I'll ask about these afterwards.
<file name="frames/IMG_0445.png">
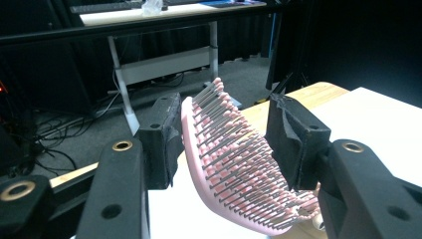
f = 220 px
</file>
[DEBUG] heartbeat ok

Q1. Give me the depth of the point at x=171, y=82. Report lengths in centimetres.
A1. 212 cm

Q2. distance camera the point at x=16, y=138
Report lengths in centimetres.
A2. 134 cm

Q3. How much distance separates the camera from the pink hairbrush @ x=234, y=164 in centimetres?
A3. 10 cm

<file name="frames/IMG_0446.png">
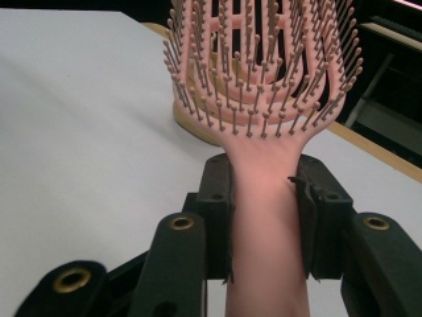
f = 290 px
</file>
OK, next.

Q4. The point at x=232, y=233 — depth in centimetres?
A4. 9 cm

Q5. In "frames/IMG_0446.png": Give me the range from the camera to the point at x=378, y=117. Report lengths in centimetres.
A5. 159 cm

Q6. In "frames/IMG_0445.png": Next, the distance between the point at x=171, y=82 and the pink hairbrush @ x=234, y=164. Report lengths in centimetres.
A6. 209 cm

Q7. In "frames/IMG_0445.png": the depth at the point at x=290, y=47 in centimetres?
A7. 137 cm

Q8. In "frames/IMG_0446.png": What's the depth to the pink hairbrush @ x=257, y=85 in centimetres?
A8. 9 cm

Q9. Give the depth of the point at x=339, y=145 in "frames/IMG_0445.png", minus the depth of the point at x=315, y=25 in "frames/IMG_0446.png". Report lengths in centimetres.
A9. -2 cm

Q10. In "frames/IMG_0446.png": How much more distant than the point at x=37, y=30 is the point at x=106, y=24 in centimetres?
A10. 10 cm

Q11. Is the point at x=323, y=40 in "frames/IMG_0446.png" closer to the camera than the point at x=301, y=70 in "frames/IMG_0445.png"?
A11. yes

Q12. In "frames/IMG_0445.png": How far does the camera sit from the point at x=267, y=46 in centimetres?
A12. 242 cm

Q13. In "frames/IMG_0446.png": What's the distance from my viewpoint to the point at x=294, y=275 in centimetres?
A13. 8 cm

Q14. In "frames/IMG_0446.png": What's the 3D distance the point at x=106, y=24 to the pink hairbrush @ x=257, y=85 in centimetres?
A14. 54 cm

